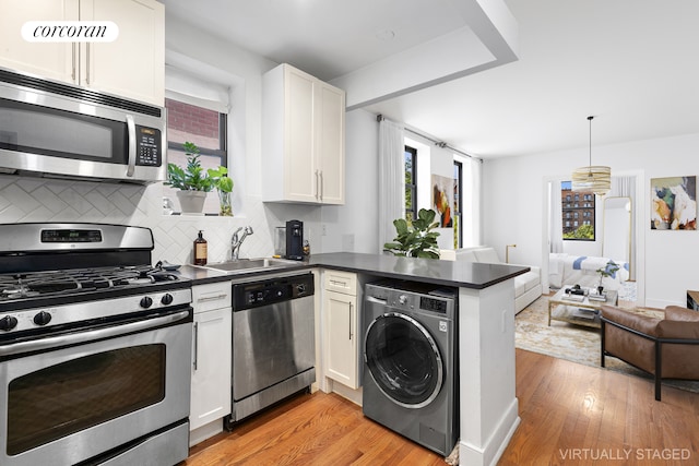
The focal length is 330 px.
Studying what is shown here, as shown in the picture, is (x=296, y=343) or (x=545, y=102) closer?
(x=296, y=343)

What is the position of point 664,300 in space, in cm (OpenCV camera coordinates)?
(502, 108, 528)

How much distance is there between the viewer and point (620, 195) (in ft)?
25.0

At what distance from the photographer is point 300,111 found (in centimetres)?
278

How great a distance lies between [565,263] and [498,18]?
623 cm

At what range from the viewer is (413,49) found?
2.71 meters

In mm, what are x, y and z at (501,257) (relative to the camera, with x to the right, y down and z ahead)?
(3180, 502, 6918)

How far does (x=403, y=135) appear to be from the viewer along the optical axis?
180 inches

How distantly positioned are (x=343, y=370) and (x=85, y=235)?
1801 millimetres

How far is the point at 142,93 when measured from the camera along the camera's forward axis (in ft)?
6.29

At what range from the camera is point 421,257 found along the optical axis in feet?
12.1

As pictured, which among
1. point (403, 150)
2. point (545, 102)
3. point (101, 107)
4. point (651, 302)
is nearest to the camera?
point (101, 107)

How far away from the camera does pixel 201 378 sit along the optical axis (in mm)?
1842

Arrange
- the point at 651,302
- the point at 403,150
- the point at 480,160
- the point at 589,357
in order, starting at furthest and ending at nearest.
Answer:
the point at 480,160 > the point at 651,302 > the point at 403,150 > the point at 589,357

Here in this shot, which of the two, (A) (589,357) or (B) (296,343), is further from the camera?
(A) (589,357)

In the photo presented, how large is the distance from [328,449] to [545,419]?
57.1 inches

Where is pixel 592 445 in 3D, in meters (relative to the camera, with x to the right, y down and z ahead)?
(1.41, 1.23, 1.92)

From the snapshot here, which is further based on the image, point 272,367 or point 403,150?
point 403,150

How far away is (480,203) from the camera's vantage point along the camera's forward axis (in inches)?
269

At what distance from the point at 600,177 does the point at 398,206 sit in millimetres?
2709

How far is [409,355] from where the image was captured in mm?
1963

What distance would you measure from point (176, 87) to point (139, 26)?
2.18 ft

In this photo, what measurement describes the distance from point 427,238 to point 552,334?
1854 mm
